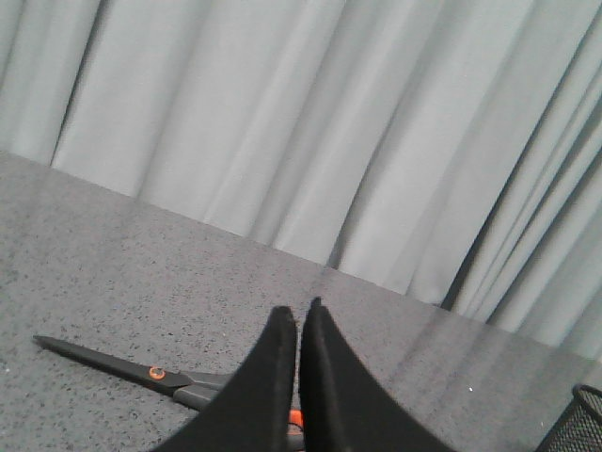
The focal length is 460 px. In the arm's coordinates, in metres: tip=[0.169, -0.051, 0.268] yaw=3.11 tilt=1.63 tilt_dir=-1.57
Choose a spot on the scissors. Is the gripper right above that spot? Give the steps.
Scissors: at (193, 390)
Going straight down, the gripper lands: below the picture
Error right in the picture: about 0.001 m
Error up in the picture: about 0.163 m
Picture right, in the arm's axes = (cos(yaw), sin(yaw)) = (cos(3.11), sin(3.11)) = (-1.000, 0.032)
Picture up, in the arm's axes = (-sin(yaw), cos(yaw)) = (-0.032, -1.000)
Move = error right * picture right + error up * picture up = 0.001 * (-1.000, 0.032) + 0.163 * (-0.032, -1.000) = (-0.006, -0.163) m
Goal = tip + move = (0.169, -0.051) + (-0.006, -0.163) = (0.163, -0.214) m
Length of the move = sqrt((-0.006)^2 + (-0.163)^2) = 0.163 m
Lined up (within 0.02 m)? 0.163 >= 0.02, so no
